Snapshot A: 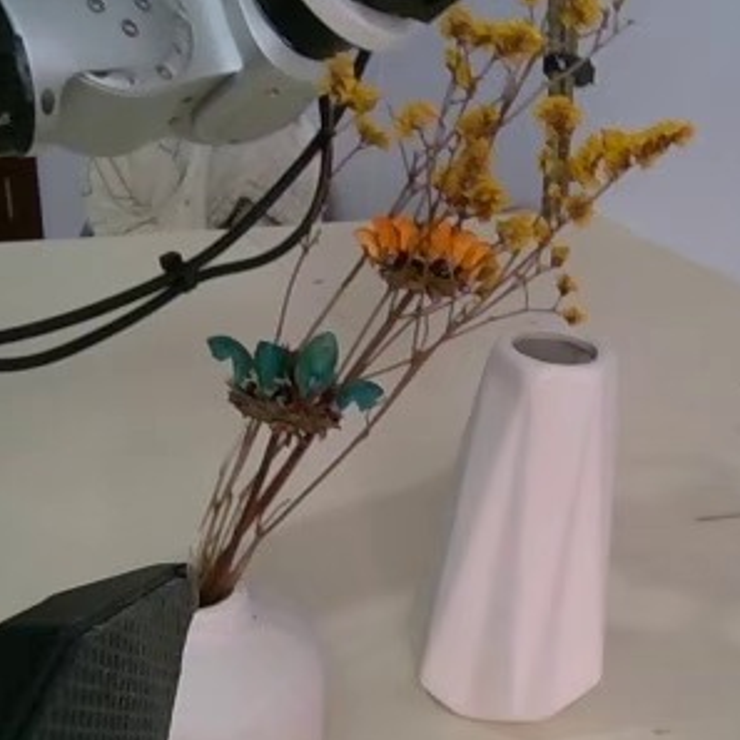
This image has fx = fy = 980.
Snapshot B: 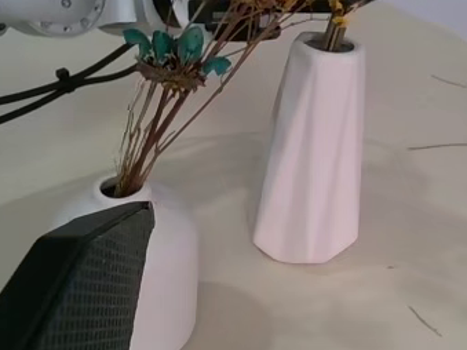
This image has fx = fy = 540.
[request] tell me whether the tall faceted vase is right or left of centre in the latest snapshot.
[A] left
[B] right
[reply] B
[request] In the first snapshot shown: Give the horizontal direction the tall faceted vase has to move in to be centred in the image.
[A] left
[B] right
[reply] A
